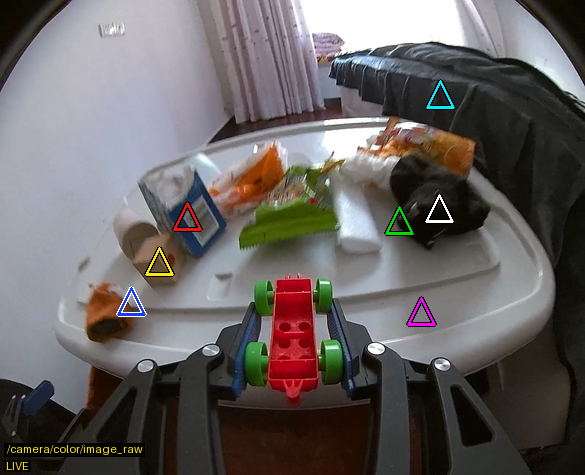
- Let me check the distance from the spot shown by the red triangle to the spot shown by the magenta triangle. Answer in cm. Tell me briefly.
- Best guess: 20.1 cm.
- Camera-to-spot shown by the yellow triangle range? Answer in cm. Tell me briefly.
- Estimated at 16.6 cm.
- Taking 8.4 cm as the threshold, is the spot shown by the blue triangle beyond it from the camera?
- Yes
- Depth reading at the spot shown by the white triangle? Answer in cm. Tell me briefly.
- Maybe 12.5 cm.
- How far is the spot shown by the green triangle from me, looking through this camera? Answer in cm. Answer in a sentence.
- The spot shown by the green triangle sits about 15.7 cm away.
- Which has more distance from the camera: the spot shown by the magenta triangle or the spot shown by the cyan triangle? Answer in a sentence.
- It's the spot shown by the cyan triangle.
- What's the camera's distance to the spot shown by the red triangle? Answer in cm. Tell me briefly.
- About 18.1 cm from the camera.
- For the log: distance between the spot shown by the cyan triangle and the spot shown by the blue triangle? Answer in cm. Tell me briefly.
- Approximately 56.1 cm.
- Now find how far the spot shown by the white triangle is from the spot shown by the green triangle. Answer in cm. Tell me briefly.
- Looks like 3.6 cm.
